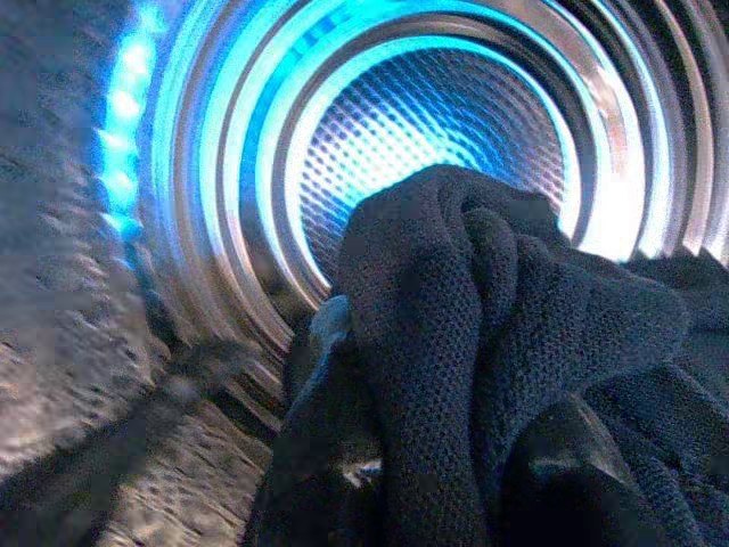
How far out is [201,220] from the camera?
440 mm

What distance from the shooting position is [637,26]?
453mm

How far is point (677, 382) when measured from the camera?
0.09 metres

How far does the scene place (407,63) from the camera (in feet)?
1.65

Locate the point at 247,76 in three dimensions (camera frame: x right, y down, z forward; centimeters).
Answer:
(-11.9, -19.1, 45.2)

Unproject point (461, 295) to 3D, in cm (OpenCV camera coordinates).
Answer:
(1.2, 0.3, 6.0)

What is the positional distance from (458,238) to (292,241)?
444mm

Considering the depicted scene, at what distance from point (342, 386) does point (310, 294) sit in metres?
0.44

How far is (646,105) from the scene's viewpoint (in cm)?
48.3

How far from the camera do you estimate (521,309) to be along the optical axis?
0.06 metres

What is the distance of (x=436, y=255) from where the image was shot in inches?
2.46

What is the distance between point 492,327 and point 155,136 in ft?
1.37

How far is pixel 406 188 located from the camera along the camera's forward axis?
3.17 inches

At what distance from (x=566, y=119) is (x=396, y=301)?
1.731 feet

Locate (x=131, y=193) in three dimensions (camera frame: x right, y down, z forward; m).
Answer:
(-0.200, -0.067, 0.389)

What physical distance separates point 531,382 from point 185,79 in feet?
1.45

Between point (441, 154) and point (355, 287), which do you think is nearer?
point (355, 287)

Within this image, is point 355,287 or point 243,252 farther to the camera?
point 243,252

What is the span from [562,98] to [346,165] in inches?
9.71

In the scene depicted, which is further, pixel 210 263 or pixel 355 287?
pixel 210 263

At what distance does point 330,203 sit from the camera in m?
0.51
